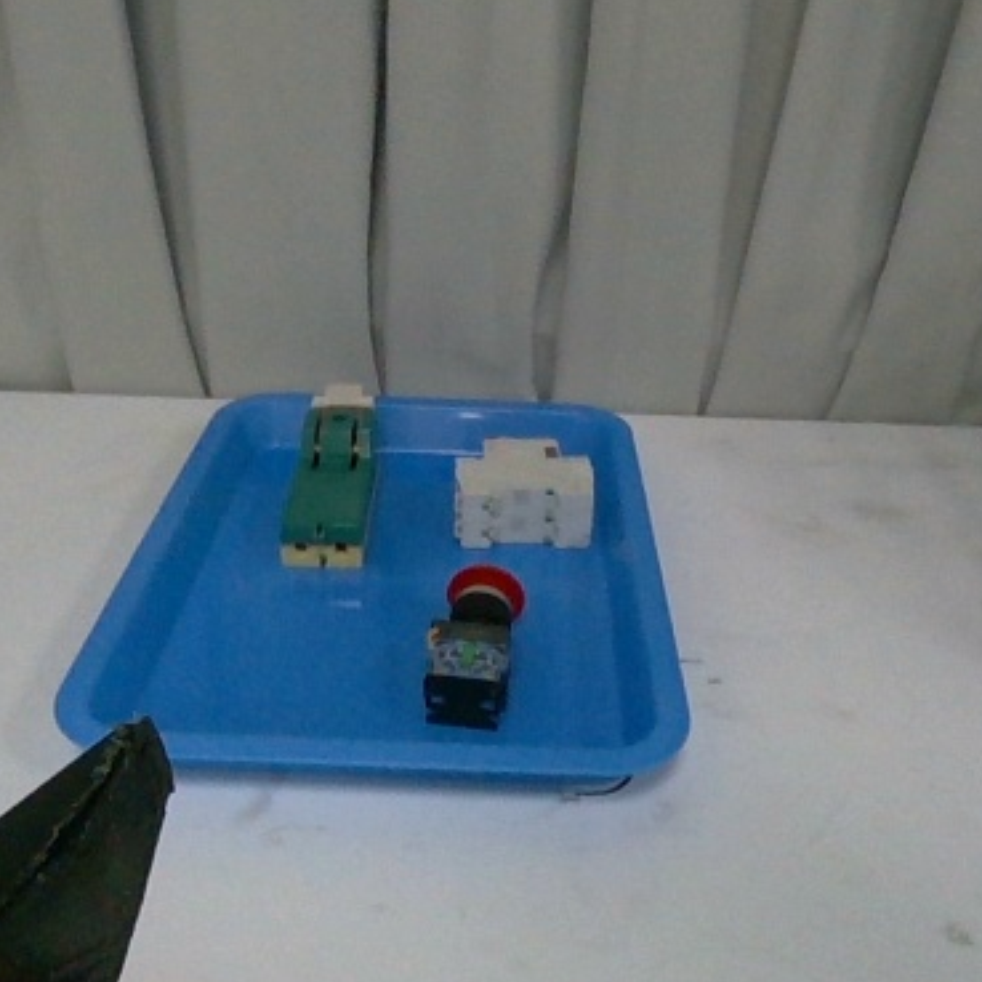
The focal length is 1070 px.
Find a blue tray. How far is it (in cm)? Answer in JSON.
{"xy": [267, 666], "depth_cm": 50.3}
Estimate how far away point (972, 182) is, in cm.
62.3
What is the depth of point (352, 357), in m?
0.71
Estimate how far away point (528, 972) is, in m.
0.37
